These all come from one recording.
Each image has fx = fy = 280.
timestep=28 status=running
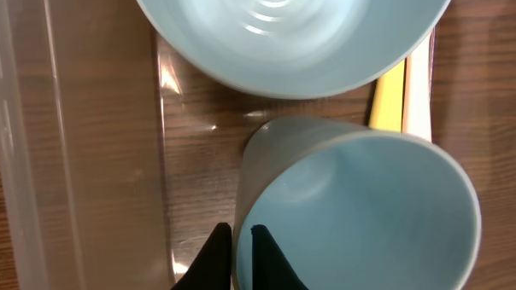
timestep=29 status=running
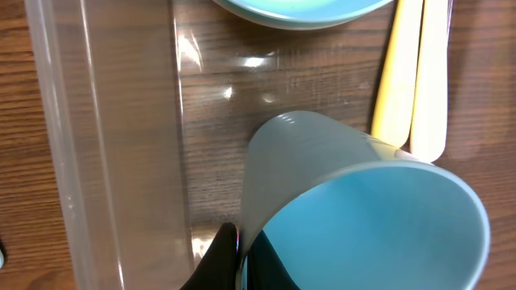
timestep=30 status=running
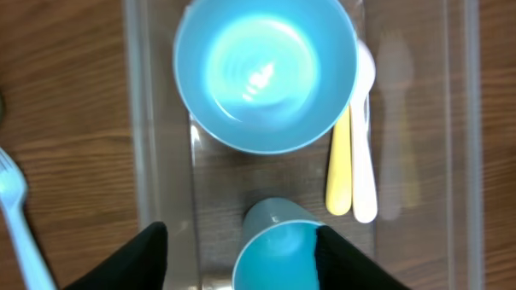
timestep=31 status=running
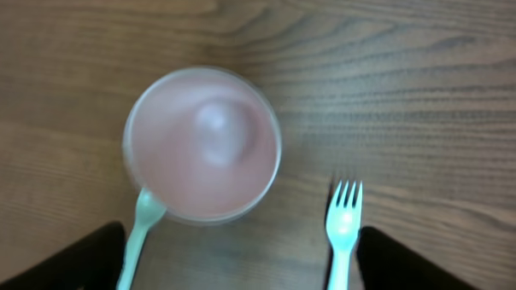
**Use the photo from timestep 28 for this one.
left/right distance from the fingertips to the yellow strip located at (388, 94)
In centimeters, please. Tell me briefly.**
Just about 8.3 cm to the right.

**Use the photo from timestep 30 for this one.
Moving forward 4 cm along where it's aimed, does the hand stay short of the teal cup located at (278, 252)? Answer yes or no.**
yes

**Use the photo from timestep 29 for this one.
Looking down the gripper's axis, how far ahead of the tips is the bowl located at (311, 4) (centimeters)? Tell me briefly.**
8.6 cm along the approach axis.

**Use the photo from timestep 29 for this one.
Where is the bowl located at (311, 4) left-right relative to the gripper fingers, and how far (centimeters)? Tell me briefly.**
For the bowl located at (311, 4): 3.5 cm to the right.

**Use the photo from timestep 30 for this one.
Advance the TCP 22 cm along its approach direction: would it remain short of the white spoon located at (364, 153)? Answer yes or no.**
no

